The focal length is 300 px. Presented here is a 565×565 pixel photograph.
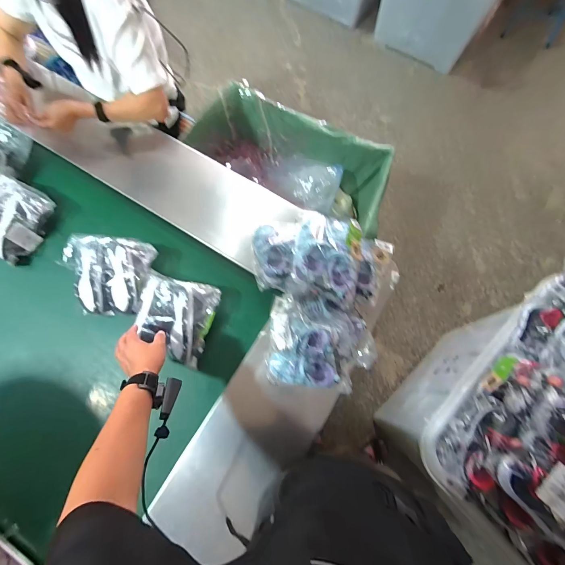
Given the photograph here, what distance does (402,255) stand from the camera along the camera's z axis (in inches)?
66.90

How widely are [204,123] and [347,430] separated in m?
1.449

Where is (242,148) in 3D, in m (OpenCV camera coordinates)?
(-0.175, -0.591, 1.306)

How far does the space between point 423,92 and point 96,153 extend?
6.578ft

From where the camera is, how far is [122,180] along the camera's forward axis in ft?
3.447

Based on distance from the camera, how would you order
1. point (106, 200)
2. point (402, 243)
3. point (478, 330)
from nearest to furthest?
1. point (106, 200)
2. point (478, 330)
3. point (402, 243)

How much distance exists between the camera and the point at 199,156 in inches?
39.97

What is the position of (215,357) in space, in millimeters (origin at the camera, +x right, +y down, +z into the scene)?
(-174, 194, 770)

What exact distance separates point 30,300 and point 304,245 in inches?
30.18

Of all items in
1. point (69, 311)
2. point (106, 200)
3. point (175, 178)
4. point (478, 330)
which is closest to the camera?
point (69, 311)

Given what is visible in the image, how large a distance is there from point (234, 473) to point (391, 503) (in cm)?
39.1

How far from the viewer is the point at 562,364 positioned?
705mm

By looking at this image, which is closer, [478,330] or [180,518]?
[180,518]

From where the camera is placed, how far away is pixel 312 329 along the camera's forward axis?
66.9 centimetres

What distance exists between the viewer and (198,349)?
2.442ft

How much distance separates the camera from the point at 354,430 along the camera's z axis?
1.387 metres

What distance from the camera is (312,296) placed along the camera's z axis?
2.523 ft

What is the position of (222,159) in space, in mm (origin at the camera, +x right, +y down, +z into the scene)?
(-256, -522, 1256)

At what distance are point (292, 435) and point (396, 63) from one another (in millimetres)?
2389

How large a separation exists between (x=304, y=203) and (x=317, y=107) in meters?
1.028

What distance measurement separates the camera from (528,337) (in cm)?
82.5

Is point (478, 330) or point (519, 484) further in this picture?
point (478, 330)

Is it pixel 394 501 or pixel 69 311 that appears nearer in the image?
pixel 394 501
